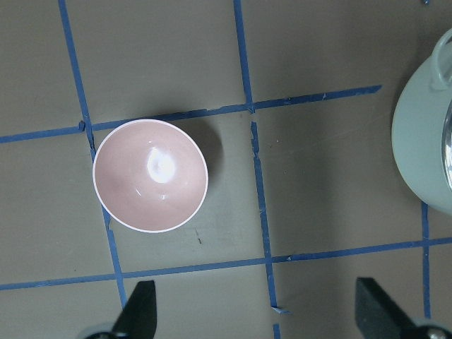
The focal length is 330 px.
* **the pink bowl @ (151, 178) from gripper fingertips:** 35 cm.
